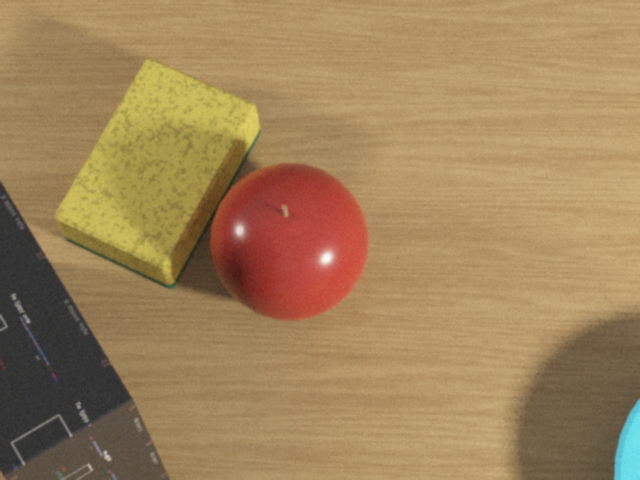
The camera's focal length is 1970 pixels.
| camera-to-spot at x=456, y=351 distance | 1043 mm |
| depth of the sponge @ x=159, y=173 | 1049 mm |
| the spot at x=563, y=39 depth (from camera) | 1106 mm |
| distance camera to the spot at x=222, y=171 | 1051 mm |
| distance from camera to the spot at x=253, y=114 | 1061 mm |
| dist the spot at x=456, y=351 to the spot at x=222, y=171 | 157 mm |
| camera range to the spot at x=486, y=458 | 1021 mm |
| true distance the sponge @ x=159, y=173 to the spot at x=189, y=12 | 120 mm |
